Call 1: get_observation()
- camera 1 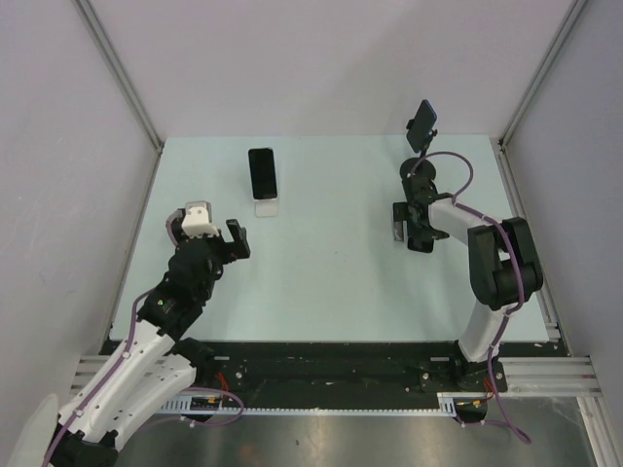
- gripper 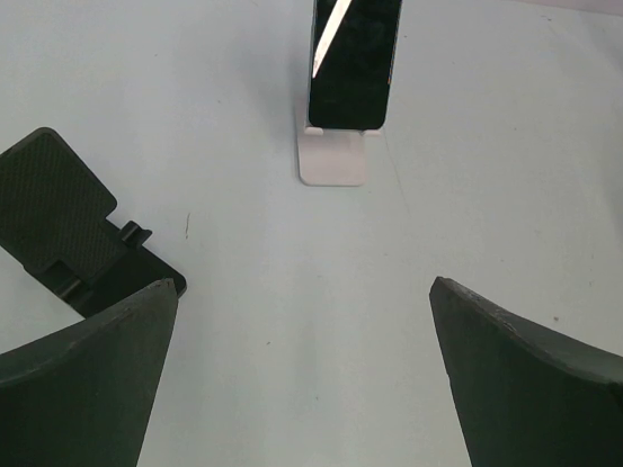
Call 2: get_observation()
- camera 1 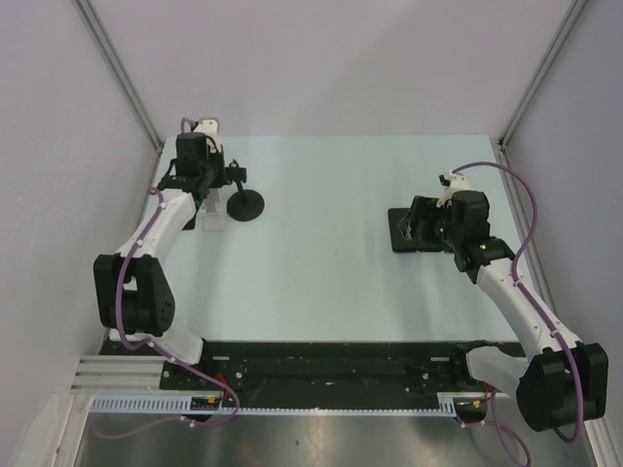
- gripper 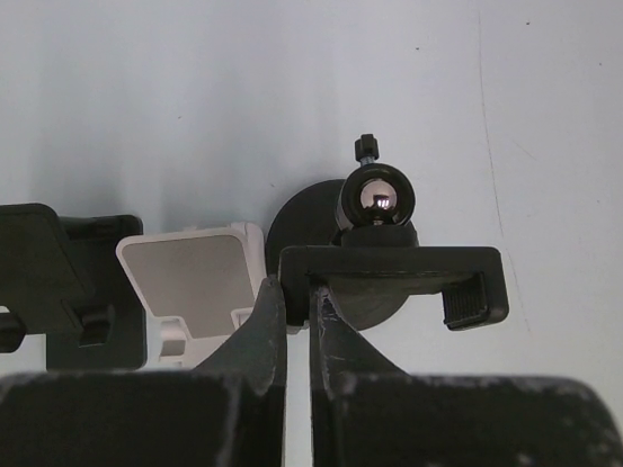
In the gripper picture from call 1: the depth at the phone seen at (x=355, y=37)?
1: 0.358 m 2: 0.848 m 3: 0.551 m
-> 1
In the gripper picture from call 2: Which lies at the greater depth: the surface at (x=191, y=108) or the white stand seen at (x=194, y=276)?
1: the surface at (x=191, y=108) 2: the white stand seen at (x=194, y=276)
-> 1
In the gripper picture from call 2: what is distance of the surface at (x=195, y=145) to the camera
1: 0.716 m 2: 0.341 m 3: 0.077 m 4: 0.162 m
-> 2
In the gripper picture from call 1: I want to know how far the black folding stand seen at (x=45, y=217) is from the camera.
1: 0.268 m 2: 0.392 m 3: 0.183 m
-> 1
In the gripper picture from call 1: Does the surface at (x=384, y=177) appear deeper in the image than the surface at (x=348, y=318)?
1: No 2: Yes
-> 2
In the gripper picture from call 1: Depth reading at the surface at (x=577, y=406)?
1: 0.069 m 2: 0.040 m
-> 1
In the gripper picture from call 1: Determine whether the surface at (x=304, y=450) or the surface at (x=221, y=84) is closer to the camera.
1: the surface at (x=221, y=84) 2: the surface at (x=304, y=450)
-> 2
